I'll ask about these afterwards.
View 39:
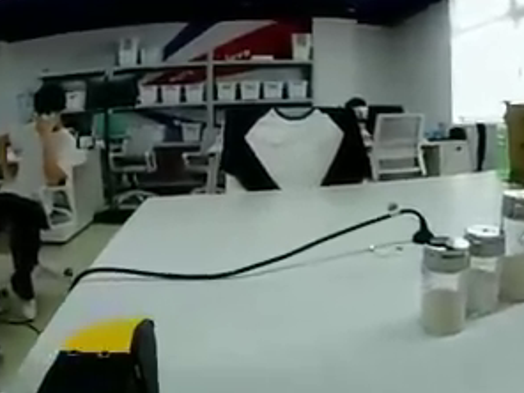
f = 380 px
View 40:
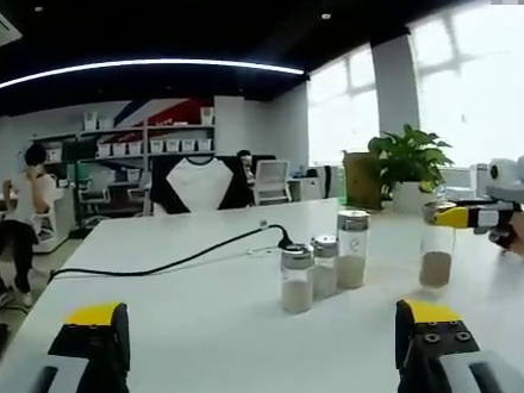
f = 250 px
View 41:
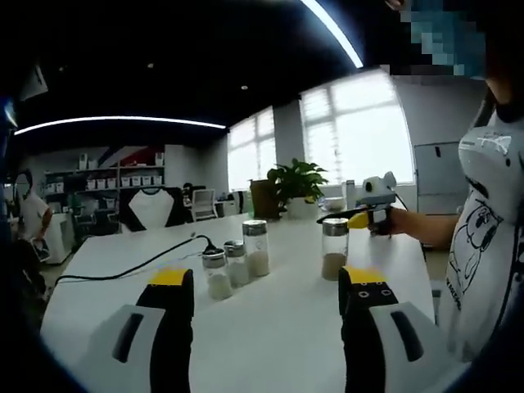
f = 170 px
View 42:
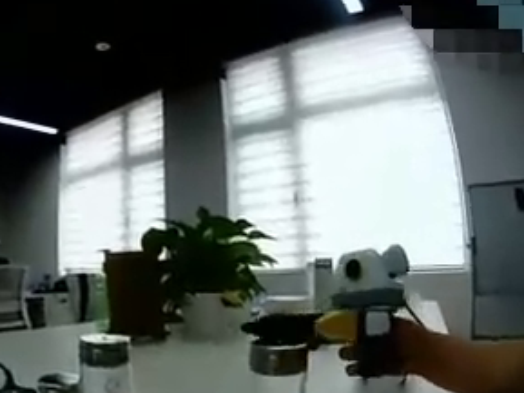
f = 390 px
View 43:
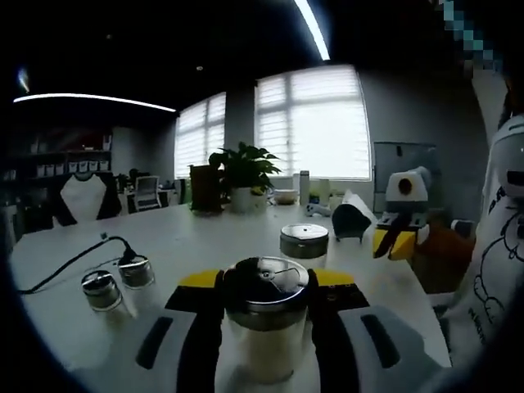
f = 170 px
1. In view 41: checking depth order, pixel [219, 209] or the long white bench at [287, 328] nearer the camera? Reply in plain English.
Between the long white bench at [287, 328] and pixel [219, 209], the nearer to the camera turns out to be the long white bench at [287, 328].
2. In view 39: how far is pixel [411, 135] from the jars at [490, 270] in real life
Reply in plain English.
The vector from the jars at [490, 270] to pixel [411, 135] has a length of 2.87 m.
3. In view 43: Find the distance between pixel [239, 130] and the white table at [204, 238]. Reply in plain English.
Measured point to point, pixel [239, 130] and the white table at [204, 238] are 2.62 m apart.
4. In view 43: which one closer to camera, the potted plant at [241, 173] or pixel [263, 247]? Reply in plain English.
Looking at the potted plant at [241, 173] and pixel [263, 247], what sits nearer the lens is pixel [263, 247].
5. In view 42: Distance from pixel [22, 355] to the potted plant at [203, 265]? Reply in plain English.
Measured point to point, the potted plant at [203, 265] and pixel [22, 355] are 0.54 m apart.
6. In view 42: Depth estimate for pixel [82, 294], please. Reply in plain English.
Relative to the camera, pixel [82, 294] sits at a depth of 1.66 m.
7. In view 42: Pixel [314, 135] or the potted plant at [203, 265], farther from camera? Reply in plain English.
Looking at pixel [314, 135] and the potted plant at [203, 265], the one further back is pixel [314, 135].
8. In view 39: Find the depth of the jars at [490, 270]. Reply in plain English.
The z-distance from the camera to the jars at [490, 270] is 0.32 m.
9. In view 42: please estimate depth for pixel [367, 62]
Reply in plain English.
In camera coordinates, pixel [367, 62] has a depth of 2.65 m.
